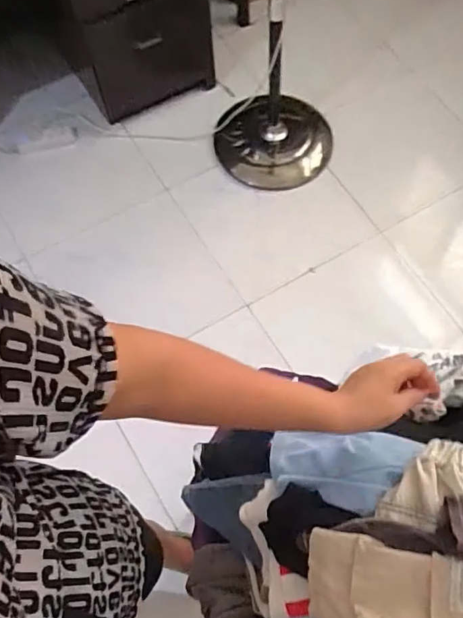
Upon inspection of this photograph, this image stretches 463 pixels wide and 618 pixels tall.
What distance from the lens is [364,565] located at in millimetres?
499

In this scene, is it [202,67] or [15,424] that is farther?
[202,67]

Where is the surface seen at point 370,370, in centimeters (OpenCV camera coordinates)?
(15.1, 7.2, 54.4)

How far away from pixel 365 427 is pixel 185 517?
862 millimetres

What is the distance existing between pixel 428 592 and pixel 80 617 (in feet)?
1.090

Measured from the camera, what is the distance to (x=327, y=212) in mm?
1679

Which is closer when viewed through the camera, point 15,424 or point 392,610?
point 15,424

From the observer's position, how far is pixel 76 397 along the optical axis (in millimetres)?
327

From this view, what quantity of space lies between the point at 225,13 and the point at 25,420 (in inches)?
80.90

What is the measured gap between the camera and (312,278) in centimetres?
158.0

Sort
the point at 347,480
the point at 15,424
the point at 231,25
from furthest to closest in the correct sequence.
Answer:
the point at 231,25, the point at 347,480, the point at 15,424

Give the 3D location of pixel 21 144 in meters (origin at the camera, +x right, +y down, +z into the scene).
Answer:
(-0.666, -0.493, 1.836)

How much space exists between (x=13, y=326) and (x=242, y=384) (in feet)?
0.847

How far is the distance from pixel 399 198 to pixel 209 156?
70.3 cm

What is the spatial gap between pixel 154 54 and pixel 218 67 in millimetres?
342

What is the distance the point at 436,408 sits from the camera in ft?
2.306

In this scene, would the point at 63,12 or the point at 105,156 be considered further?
the point at 105,156

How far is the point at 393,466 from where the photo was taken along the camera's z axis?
57.2cm

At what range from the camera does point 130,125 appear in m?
1.837

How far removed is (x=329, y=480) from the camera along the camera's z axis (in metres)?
0.604

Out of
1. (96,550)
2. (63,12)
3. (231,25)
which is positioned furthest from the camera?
(231,25)

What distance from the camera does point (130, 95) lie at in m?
1.806

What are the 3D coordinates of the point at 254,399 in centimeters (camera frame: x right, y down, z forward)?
(2.3, 9.3, 49.3)
